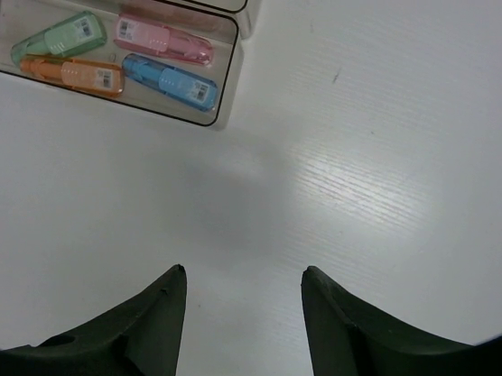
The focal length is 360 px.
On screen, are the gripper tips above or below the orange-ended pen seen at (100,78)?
below
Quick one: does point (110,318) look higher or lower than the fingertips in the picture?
lower
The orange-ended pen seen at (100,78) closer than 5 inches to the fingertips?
no
